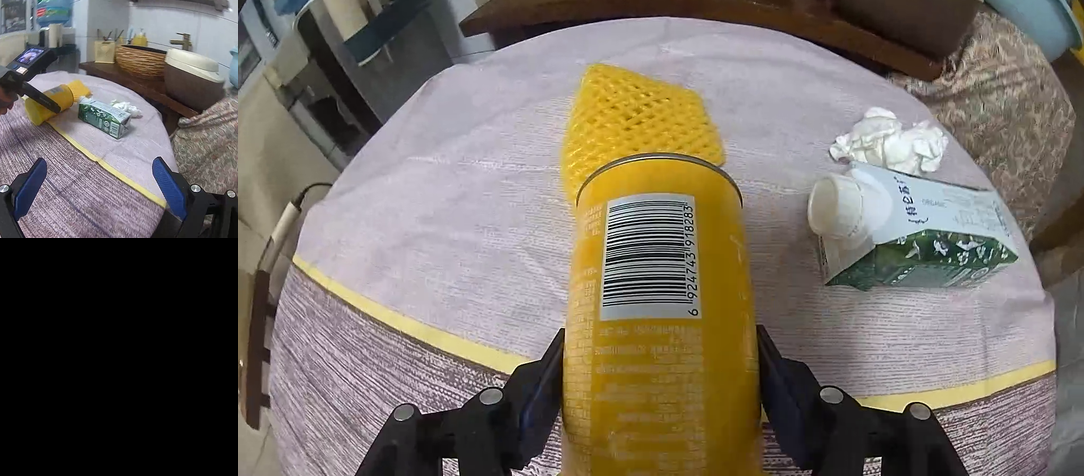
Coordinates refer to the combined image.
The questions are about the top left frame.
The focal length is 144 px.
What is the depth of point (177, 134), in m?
0.53
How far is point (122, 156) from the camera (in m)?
0.26
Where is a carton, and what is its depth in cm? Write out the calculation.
Position in the image: (104, 118)
Edge pixels: (98, 128), (107, 104)
Apparent size = √((107 − 98)² + (128 − 104)²) = 26 px
Real size ≈ 5.8 cm
Distance from the camera = focal length × real size ÷ apparent size = 144 × 5.8 ÷ 26 = 32.1 cm
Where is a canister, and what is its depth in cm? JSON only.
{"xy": [64, 97], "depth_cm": 34.6}
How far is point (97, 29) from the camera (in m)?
0.88
